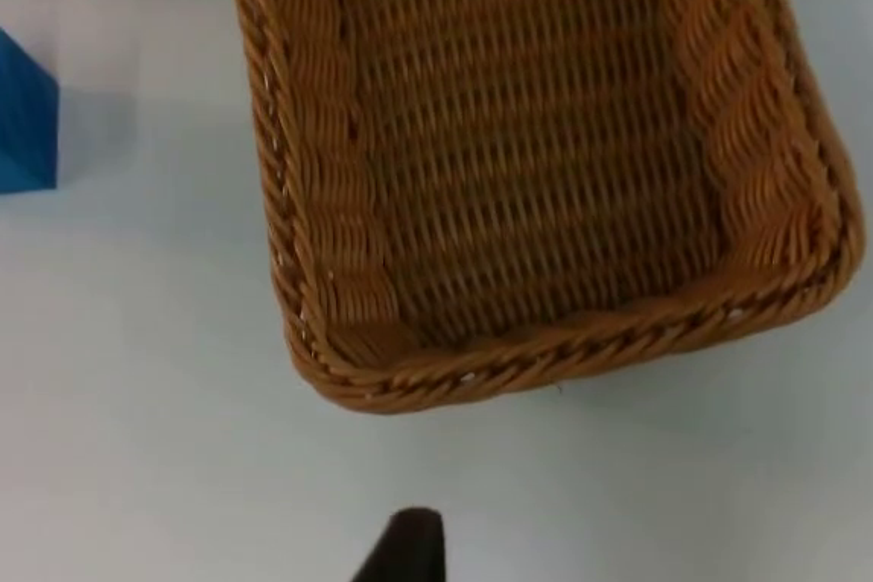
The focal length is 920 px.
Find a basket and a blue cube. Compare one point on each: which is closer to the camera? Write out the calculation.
Basket: at (534, 353), depth ~ 29.3 cm
Blue cube: at (23, 120), depth ~ 36.5 cm
Depths: 29.3 < 36.5
Closer: basket
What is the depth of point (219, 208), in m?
0.380
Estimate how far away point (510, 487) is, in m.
0.347
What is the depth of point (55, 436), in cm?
35.9
